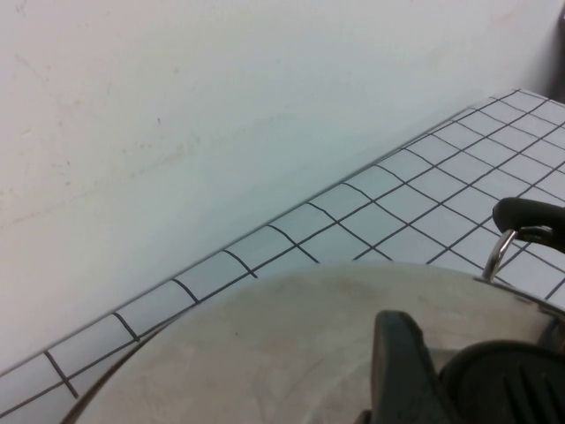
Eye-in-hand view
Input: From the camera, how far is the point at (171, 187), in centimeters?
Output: 39.0 cm
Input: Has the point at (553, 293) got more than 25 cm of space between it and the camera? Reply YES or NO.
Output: YES
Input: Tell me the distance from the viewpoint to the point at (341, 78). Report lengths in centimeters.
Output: 47.1 cm
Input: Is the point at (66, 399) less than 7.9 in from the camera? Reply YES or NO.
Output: NO
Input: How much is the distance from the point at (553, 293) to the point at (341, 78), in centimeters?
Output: 26.9 cm
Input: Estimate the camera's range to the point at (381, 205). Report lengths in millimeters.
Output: 549 mm
